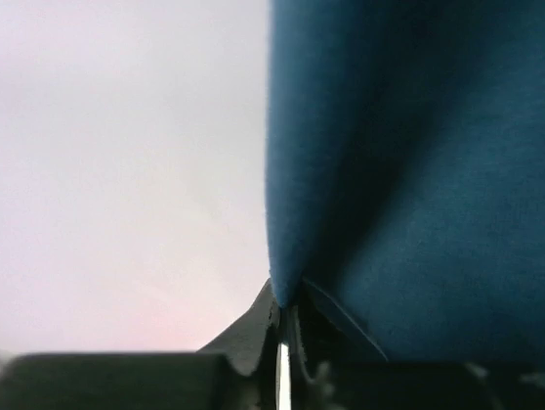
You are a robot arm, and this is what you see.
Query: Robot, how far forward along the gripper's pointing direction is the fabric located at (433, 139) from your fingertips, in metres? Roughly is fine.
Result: The fabric located at (433, 139): 0.05 metres.
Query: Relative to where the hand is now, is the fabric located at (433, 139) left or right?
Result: For the fabric located at (433, 139), it's right.
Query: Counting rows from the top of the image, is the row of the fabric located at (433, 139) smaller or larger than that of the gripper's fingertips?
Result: The row number is smaller for the fabric located at (433, 139).
